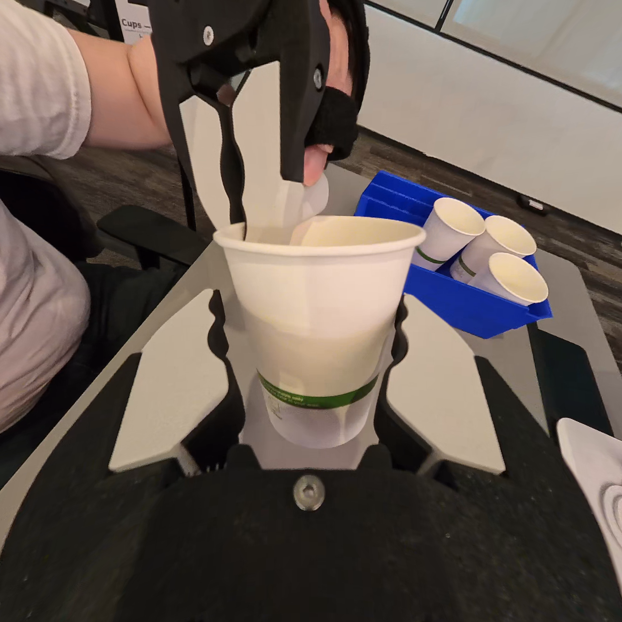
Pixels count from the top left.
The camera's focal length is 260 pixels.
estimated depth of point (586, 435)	383 millimeters.
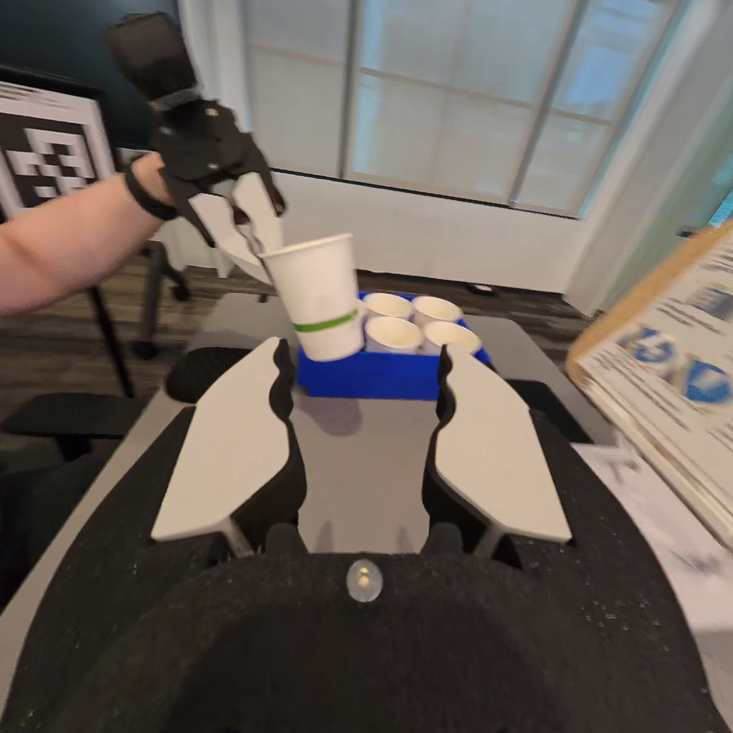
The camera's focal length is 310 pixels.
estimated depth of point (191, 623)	44 millimeters.
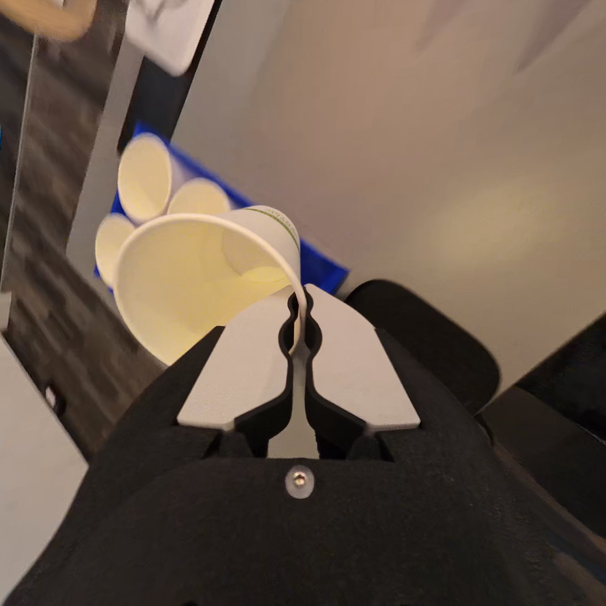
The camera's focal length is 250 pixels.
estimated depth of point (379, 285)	294 millimeters.
